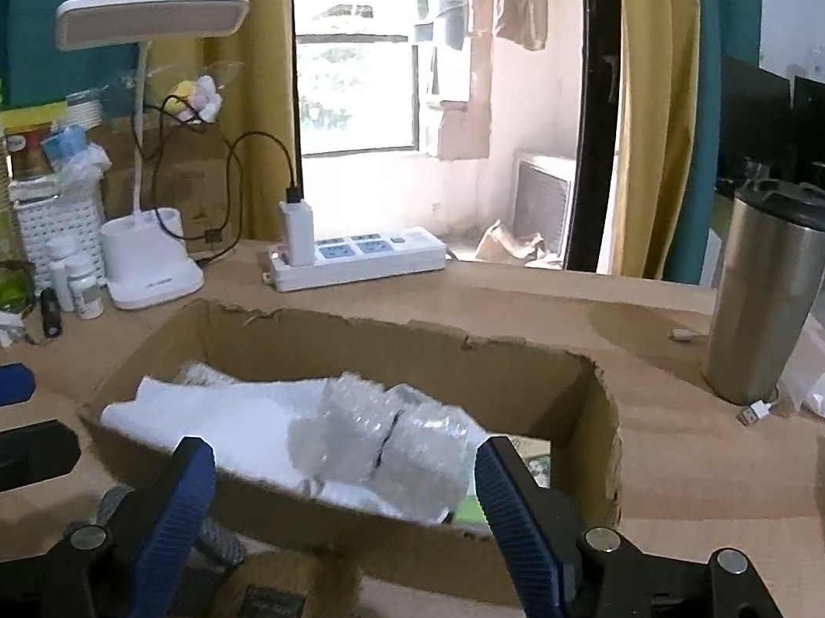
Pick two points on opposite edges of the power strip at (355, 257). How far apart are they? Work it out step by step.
True size ≈ 18.9 cm
Edge pixels: (271, 270), (445, 245)
Size in the image = sqrt((445 - 271)^2 + (270 - 245)^2) = 176 px
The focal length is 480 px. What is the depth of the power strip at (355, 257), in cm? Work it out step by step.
Depth = focal length * true size / size in the image = 480 * 18.9 / 176 = 51.5 cm
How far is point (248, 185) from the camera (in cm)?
62.5
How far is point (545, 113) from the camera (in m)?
2.327
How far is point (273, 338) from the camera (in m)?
0.306
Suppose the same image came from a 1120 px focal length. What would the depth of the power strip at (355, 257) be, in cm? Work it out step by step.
Depth = focal length * true size / size in the image = 1120 * 18.9 / 176 = 120.3 cm
